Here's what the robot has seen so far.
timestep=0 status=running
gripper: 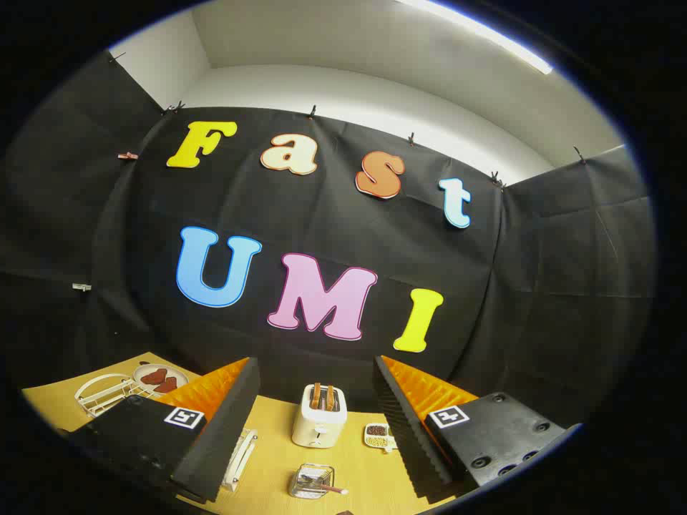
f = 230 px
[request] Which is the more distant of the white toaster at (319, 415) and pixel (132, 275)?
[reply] Pixel (132, 275)
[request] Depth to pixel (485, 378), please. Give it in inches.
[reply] 33.9 inches
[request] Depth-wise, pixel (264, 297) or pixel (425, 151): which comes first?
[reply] Pixel (264, 297)
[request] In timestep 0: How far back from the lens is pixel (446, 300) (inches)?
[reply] 36.8 inches
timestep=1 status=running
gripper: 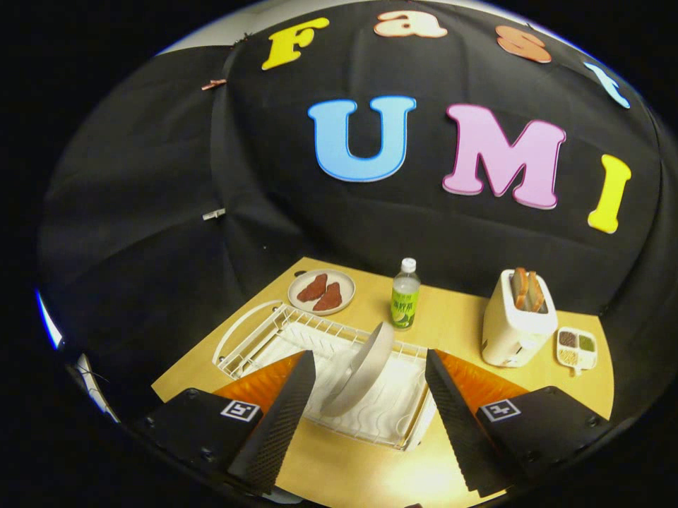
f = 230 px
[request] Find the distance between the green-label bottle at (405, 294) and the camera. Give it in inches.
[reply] 18.2 inches
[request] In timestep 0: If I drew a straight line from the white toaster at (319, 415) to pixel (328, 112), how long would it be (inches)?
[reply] 55.6 inches
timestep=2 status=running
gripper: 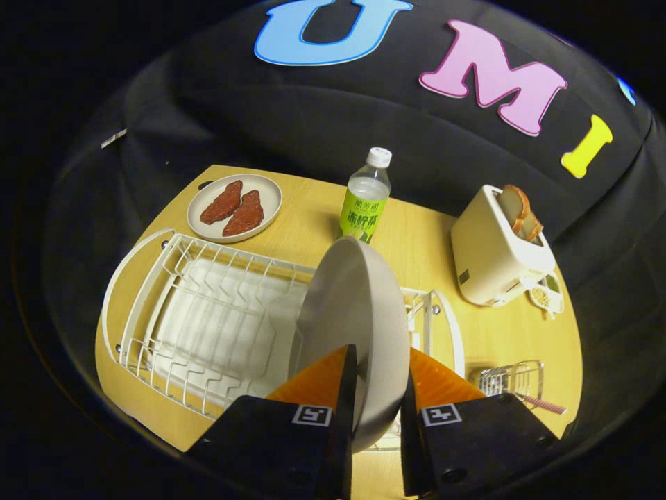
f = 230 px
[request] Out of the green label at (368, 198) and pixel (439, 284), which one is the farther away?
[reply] Pixel (439, 284)
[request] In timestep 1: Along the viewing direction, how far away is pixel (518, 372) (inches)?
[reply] 13.3 inches
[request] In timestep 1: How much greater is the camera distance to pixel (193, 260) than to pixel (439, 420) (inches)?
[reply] 21.9 inches
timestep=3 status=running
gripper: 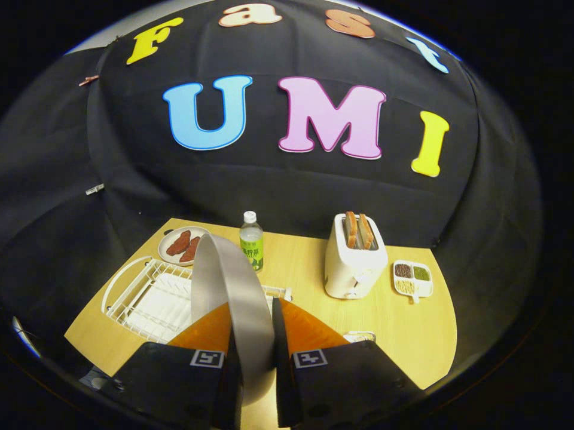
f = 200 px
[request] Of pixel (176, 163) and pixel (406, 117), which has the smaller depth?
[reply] Pixel (406, 117)
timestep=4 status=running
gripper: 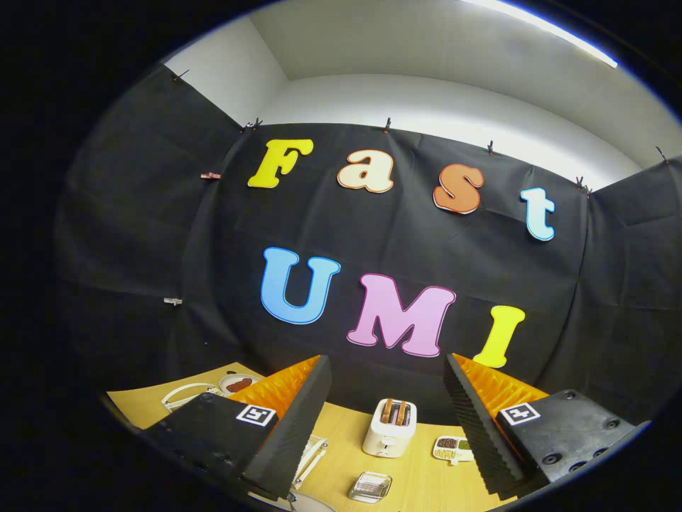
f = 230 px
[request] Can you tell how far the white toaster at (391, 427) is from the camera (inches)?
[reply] 17.7 inches
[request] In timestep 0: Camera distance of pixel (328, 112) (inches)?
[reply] 39.0 inches
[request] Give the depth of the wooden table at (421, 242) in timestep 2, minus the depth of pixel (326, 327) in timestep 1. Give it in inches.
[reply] -3.5 inches
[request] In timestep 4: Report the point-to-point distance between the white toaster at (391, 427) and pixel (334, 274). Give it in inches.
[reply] 24.7 inches
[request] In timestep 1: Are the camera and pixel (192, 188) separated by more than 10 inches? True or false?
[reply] True
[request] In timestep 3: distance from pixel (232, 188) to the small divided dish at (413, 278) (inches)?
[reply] 29.2 inches
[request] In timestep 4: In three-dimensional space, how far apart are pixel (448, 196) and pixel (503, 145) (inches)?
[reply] 21.8 inches
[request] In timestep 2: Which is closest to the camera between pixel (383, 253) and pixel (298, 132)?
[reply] Pixel (383, 253)
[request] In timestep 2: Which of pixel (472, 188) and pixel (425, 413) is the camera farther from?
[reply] Pixel (472, 188)
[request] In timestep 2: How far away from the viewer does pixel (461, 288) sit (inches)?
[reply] 14.4 inches
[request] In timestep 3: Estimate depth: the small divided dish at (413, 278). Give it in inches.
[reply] 20.0 inches
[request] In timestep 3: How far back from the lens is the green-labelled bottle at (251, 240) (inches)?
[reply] 18.6 inches
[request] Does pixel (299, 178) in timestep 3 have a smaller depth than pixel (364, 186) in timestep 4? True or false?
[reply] True
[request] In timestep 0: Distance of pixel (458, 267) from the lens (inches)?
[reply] 38.1 inches
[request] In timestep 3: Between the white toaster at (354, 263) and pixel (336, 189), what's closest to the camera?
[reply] The white toaster at (354, 263)
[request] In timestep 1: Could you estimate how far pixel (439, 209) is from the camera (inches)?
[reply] 24.3 inches
